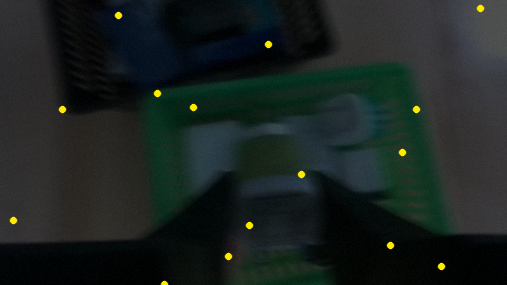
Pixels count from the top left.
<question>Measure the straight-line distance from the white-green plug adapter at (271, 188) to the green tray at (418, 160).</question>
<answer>Roughly 11.3 centimeters.</answer>
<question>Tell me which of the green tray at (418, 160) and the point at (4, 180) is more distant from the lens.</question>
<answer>The point at (4, 180).</answer>
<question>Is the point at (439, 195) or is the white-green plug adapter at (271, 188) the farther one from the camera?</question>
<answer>The point at (439, 195).</answer>
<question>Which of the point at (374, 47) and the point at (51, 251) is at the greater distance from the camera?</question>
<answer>The point at (374, 47).</answer>
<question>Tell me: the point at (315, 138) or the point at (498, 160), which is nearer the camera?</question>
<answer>The point at (315, 138).</answer>
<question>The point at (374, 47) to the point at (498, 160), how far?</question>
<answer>Roughly 13.4 centimeters.</answer>
